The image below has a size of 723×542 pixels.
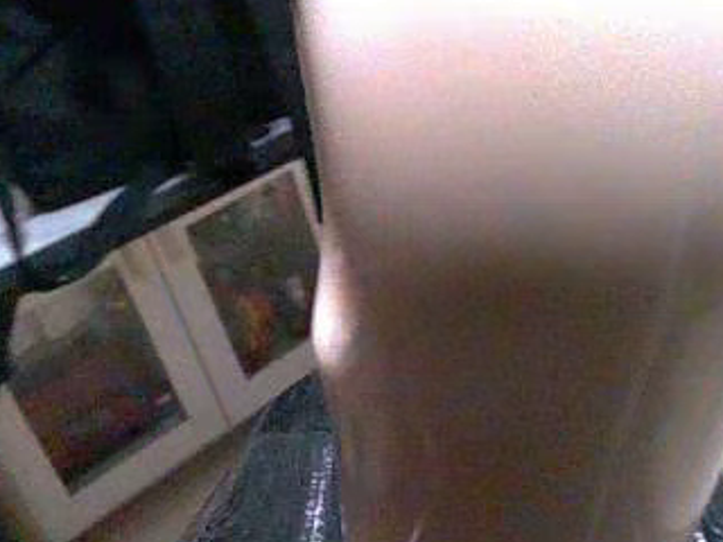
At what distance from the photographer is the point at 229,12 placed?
63.3cm

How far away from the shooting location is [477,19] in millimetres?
48

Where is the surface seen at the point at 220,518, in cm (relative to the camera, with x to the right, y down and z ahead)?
(-1.1, 1.9, 7.0)

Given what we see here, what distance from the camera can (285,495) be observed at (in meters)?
0.066

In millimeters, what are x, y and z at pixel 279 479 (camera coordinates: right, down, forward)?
(-6, 16, 68)

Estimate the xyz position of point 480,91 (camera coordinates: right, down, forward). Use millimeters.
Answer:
(6, -10, 50)

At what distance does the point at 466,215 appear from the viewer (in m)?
0.053

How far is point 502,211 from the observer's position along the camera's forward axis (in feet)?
0.172

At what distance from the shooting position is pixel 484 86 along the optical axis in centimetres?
5.0

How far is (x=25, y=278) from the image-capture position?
25.69 inches

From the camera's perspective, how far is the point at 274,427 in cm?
7.8

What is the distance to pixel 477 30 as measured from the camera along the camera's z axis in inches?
1.92
